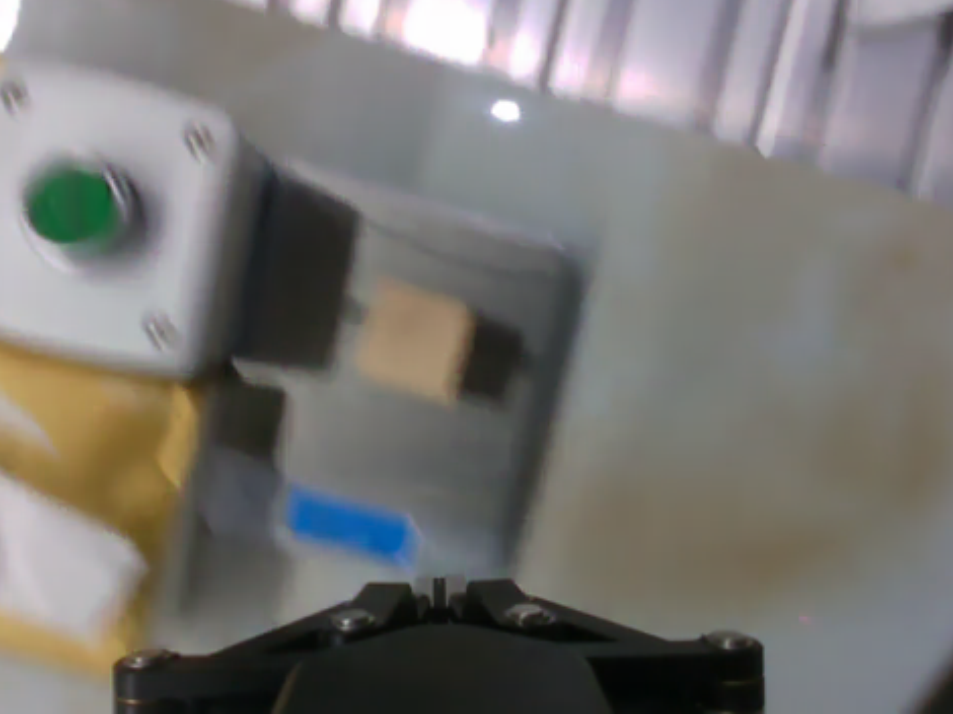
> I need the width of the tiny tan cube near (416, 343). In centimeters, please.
3.5 cm
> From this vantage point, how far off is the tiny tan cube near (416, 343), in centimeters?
28.2 cm
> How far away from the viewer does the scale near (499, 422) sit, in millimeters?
319 mm
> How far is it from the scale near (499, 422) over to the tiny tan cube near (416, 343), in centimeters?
5.4 cm
